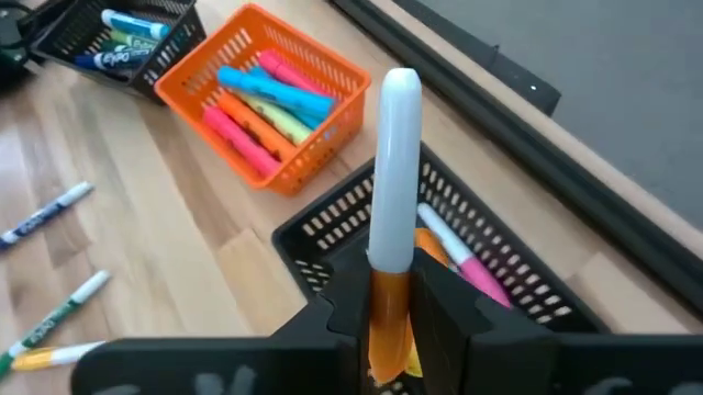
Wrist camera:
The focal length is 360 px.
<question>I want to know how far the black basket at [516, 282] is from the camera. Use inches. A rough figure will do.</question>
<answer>8 inches</answer>
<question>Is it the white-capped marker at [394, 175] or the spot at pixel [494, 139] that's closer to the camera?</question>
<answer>the white-capped marker at [394, 175]</answer>
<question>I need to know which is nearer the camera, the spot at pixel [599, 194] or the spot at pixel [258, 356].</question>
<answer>the spot at pixel [258, 356]</answer>
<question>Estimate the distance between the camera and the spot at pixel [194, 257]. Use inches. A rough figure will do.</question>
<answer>11 inches</answer>
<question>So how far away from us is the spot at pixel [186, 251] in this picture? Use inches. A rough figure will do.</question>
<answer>11 inches</answer>
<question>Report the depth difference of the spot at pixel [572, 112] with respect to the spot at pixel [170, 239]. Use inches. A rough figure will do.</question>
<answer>34 inches</answer>
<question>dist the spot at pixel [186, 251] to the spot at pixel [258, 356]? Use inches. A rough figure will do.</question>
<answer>11 inches</answer>
